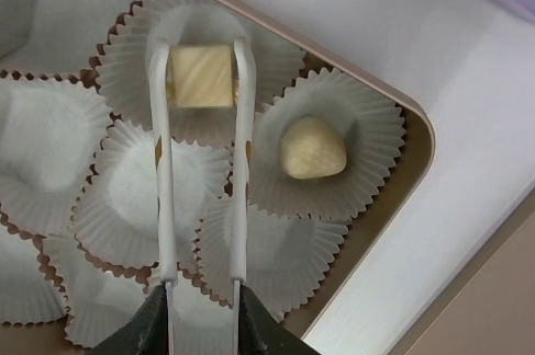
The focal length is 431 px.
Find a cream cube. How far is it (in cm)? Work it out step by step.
Position in the image: (198, 73)
Opposite edges: (167, 75), (233, 75)
Size in the image = 233 − 167 = 66 px
Physical size ≈ 2.6 cm
Depth = focal length × physical size / size in the image = 431 × 2.6 / 66 = 17.0 cm
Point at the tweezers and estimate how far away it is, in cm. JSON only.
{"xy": [236, 169], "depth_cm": 15.2}
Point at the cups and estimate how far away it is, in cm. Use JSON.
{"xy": [24, 154], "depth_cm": 21.4}
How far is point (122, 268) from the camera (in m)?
0.215
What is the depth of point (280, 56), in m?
0.173
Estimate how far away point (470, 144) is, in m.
0.217
